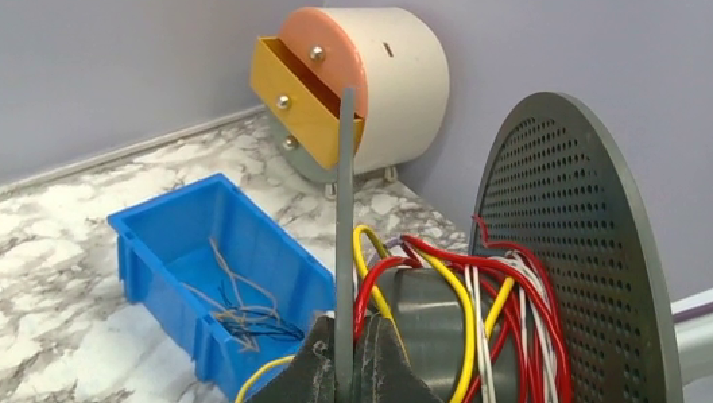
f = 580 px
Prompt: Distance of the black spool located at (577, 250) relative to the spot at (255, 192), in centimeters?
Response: It's about 77.3 cm.

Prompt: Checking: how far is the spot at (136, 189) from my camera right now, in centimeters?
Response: The spot at (136, 189) sits about 83.7 cm away.

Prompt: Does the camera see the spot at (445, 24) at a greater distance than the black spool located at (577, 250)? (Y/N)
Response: Y.

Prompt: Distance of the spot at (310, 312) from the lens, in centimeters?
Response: 68.9 cm or so.

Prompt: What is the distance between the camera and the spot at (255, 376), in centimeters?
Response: Close to 59.4 cm.

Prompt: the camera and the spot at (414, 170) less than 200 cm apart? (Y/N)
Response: Y.

